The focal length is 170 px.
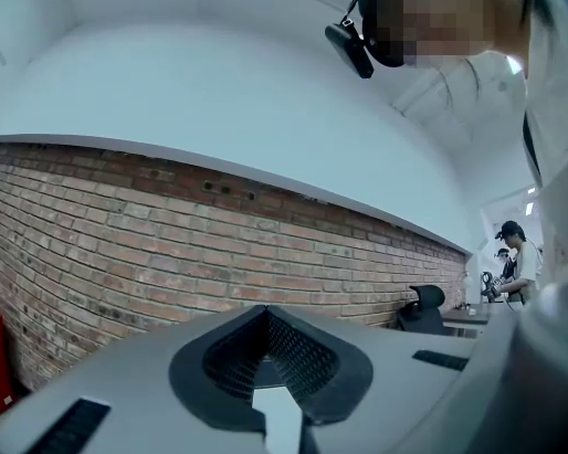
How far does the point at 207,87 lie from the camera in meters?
0.646

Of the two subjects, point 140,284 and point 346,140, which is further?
point 346,140

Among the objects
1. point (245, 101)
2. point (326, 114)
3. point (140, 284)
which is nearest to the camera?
point (140, 284)

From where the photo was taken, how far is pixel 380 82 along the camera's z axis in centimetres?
149.1

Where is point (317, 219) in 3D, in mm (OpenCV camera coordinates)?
(180, -41, 882)

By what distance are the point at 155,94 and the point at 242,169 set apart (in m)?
0.607

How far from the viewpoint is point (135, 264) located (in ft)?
1.674

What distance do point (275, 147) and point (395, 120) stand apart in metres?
1.575

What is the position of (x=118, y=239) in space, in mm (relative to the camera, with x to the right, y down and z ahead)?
(-673, 54, 501)

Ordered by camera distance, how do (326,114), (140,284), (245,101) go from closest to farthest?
1. (140,284)
2. (245,101)
3. (326,114)

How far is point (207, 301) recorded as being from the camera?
0.589m

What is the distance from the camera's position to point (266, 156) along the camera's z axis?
67.6 cm

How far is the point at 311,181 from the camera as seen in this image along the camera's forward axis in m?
0.735

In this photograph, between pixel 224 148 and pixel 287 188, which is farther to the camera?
pixel 287 188

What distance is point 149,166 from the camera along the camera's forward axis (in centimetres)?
60.7

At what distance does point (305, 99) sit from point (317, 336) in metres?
1.185

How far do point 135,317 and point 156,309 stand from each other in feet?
0.327

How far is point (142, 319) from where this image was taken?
0.471 meters

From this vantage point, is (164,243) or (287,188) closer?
(164,243)

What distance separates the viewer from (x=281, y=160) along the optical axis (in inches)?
27.49

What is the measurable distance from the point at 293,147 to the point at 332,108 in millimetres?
558

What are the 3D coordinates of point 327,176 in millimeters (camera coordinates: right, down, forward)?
(215, -247, 784)

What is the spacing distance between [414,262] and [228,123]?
1.616 meters
